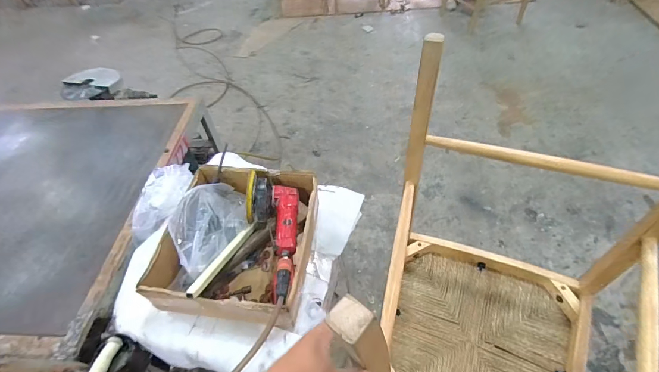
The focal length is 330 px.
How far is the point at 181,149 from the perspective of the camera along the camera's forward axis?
1065 mm

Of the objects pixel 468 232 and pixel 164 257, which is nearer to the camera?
pixel 164 257

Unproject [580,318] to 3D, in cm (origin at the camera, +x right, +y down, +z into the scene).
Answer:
(53.9, 28.4, 71.1)

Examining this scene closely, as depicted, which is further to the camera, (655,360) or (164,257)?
(164,257)

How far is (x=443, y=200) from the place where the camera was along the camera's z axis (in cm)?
171.3

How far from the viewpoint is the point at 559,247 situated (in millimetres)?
1487

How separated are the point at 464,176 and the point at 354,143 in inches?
26.43

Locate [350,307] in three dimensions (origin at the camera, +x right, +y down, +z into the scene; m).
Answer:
(0.017, 0.100, 0.272)

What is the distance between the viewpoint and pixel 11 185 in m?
1.00

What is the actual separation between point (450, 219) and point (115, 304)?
1.41 metres

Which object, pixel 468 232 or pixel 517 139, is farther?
pixel 517 139

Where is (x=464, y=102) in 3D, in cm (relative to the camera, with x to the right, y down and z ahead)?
(90.4, -55.6, 221.9)

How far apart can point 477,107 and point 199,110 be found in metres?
1.76

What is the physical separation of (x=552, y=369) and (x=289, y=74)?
2342mm

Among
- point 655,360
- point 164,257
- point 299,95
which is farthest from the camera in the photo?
point 299,95

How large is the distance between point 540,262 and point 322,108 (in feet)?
5.02

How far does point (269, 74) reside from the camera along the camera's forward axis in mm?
2548

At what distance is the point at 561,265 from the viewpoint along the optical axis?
4.698 ft

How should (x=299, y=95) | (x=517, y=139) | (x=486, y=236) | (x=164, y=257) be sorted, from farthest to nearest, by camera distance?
(x=299, y=95), (x=517, y=139), (x=486, y=236), (x=164, y=257)

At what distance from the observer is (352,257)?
152.2cm

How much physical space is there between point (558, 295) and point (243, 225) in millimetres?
747

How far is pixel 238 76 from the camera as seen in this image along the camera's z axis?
2564mm

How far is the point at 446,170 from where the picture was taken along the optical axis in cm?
181.4
